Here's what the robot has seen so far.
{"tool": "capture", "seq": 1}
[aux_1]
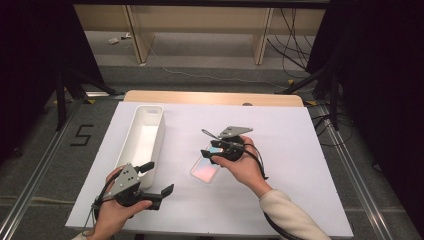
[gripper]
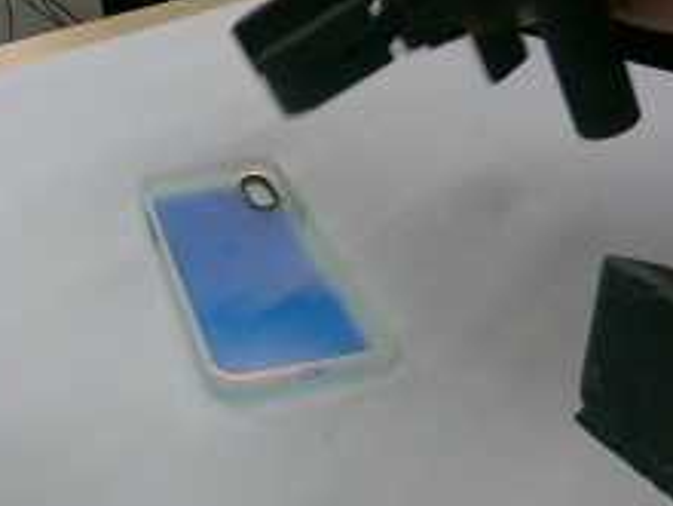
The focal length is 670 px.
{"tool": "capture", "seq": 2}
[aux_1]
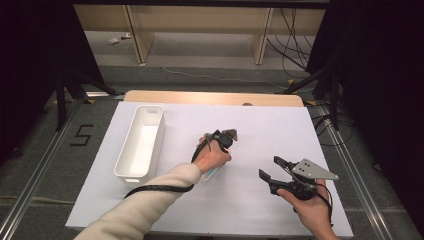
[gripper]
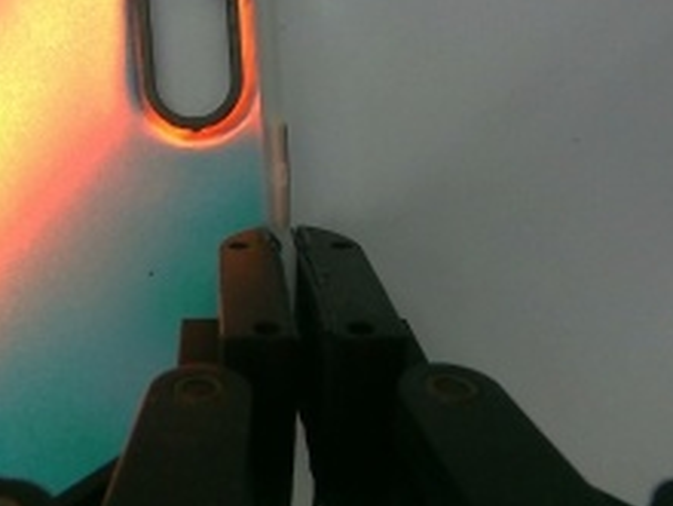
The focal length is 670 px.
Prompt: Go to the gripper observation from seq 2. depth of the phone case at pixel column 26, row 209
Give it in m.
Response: Around 0.106m.

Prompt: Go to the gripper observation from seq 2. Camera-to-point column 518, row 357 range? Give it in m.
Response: Around 0.128m.

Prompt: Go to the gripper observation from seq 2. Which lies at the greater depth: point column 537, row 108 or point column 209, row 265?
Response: It's point column 537, row 108.

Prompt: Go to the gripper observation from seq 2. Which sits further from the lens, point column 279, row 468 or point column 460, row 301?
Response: My answer is point column 460, row 301.

